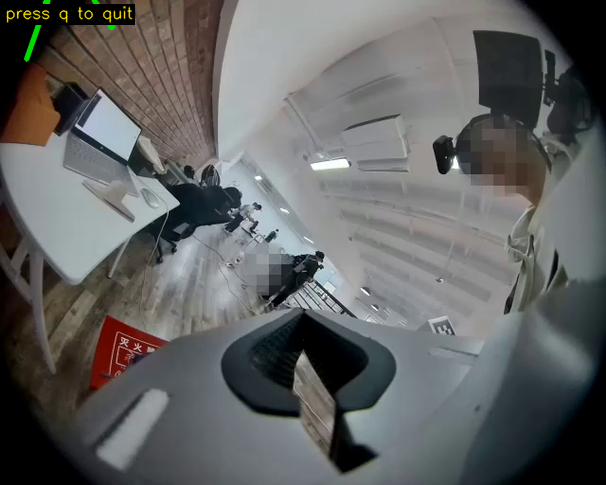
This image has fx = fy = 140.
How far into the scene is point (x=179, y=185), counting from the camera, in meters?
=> 0.95
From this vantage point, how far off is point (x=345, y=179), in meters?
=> 3.50
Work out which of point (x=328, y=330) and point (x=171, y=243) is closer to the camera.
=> point (x=328, y=330)
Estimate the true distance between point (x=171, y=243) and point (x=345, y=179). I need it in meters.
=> 3.82
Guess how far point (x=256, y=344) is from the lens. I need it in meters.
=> 0.06
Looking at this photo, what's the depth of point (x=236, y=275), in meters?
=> 2.64
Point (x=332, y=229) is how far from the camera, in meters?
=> 5.02
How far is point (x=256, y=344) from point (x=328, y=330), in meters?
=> 0.04
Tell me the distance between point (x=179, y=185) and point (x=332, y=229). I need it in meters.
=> 4.60
